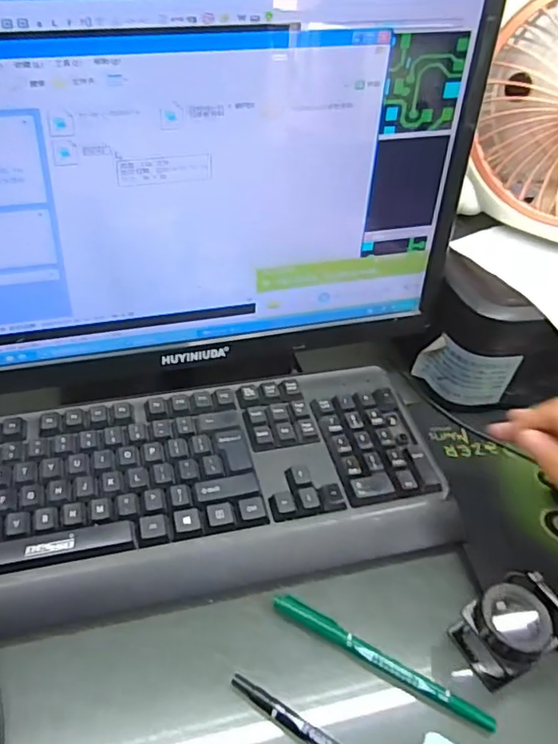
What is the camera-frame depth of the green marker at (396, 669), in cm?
34.6
